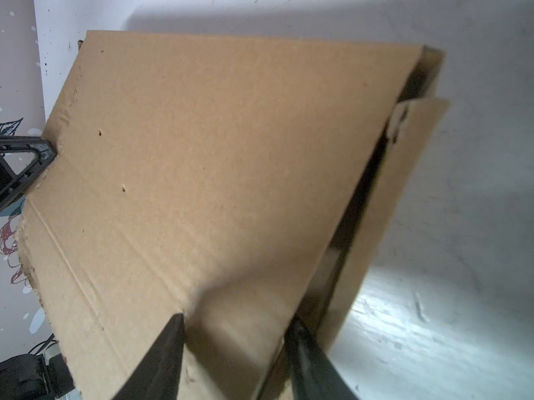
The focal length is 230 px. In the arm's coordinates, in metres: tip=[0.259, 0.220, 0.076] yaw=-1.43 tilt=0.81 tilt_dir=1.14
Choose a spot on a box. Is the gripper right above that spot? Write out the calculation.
Box: pixel (238, 150)
Spot straight below the gripper: (233, 325)
Offset right in the image ≈ 0.002 m
Offset up in the image ≈ 0.068 m
Image right, in the arm's axes = (cos(yaw), sin(yaw)) = (cos(-1.43), sin(-1.43)) = (0.140, -0.990)
Image up, in the arm's axes = (-sin(yaw), cos(yaw)) = (0.990, 0.140)
Move = offset right × image right + offset up × image up = 0.002 × (0.140, -0.990) + 0.068 × (0.990, 0.140) = (0.068, 0.008) m
Target = tip + move = (0.259, 0.220) + (0.068, 0.008) = (0.327, 0.228) m
Length of the move = √(0.068² + 0.008²) = 0.068 m
Lined up (within 0.02 m)? 0.068 ≥ 0.02, so no
